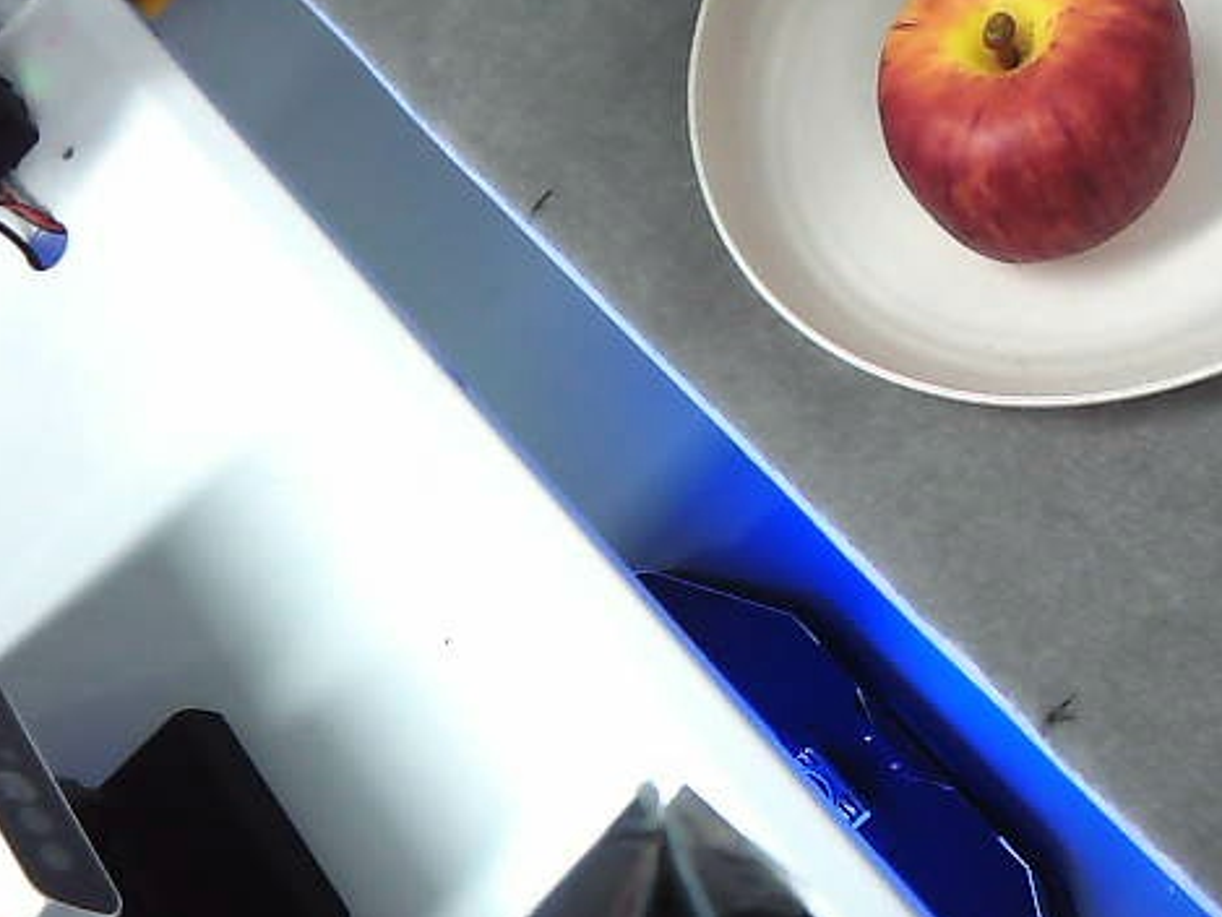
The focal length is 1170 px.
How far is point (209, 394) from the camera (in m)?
0.40
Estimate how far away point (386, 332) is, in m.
0.38
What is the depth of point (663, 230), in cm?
35.2
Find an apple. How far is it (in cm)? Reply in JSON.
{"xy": [1038, 92], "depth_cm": 25.1}
